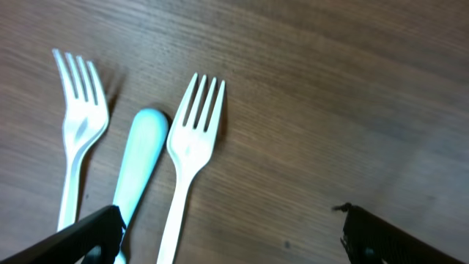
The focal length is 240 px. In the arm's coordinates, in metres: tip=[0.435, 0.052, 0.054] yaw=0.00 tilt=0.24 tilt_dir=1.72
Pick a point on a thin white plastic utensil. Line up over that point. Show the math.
Thin white plastic utensil: pixel (149, 129)
Spot straight below the gripper: (236, 164)
Gap right in the image ≈ -0.053 m
Gap up in the image ≈ 0.024 m
Image right, in the arm's axes = (cos(yaw), sin(yaw)) = (cos(0.00), sin(0.00)) = (1.000, 0.000)
Image up, in the arm's axes = (-sin(yaw), cos(yaw)) = (0.000, 1.000)
Move = gap right × image right + gap up × image up = -0.053 × (1.000, 0.000) + 0.024 × (0.000, 1.000) = (-0.053, 0.024) m
Goal = tip + move = (0.435, 0.052) + (-0.053, 0.024) = (0.382, 0.076) m
Length of the move = √((-0.053)² + 0.024²) = 0.058 m
Lined up before moving (within 0.02 m)? 0.058 ≥ 0.02, so no
